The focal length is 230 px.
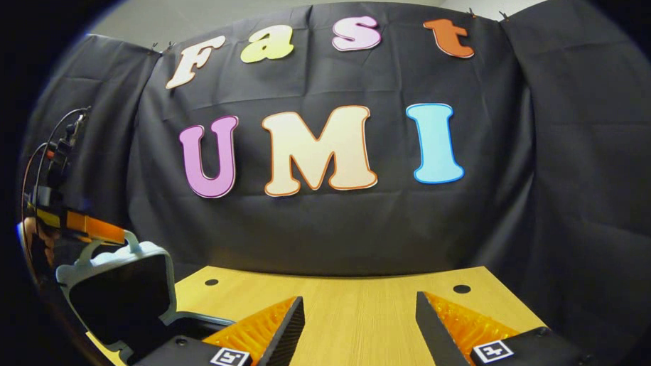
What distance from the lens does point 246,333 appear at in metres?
0.095

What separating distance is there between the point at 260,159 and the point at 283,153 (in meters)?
0.083

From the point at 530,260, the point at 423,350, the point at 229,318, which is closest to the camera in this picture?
the point at 423,350

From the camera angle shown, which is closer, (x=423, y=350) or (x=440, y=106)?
(x=423, y=350)

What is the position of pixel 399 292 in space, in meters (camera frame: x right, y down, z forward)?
(0.210, 0.363, 0.564)

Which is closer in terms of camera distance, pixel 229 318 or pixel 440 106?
pixel 229 318

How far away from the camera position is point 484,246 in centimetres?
64.9

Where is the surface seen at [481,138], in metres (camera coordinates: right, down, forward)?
(0.533, -0.192, 0.639)

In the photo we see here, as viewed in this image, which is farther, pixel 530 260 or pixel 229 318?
pixel 530 260

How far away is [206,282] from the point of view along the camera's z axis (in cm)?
68.1

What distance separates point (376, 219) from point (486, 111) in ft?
2.005

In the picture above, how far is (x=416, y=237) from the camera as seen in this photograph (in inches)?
26.71

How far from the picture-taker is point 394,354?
1.038 ft

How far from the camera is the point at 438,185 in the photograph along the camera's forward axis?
66.7cm

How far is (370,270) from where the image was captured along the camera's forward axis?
0.703m

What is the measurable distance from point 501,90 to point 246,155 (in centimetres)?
99.8

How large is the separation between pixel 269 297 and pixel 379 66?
0.938 metres

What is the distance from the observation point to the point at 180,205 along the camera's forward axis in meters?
0.783

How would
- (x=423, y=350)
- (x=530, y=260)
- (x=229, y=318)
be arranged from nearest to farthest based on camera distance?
(x=423, y=350) < (x=229, y=318) < (x=530, y=260)

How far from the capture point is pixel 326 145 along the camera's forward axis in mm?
711

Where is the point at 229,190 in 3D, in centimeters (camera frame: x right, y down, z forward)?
(-34.0, 2.5, 74.7)

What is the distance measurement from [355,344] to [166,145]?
1022 mm

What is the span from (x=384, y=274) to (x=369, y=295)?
0.478ft
